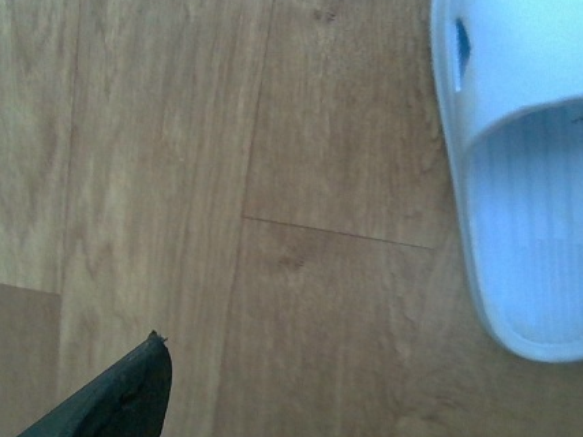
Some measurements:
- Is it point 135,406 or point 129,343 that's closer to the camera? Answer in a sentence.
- Of point 135,406 and point 129,343, the camera is closer to point 135,406.
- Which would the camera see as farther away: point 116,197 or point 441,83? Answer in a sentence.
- Between point 116,197 and point 441,83, the object deeper in the scene is point 116,197.
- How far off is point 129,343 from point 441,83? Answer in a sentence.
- Going straight from point 441,83 to point 129,343 covers 9.3 in.
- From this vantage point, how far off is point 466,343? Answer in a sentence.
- The distance from the camera to point 466,343 is 11.5 in.
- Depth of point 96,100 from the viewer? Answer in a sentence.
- The scene depth at point 96,100 is 12.4 in.
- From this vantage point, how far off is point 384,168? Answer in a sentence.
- The z-distance from the camera to point 384,168 is 11.3 in.
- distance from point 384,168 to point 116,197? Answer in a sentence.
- The actual distance between point 384,168 and point 116,197 is close to 6.1 in.
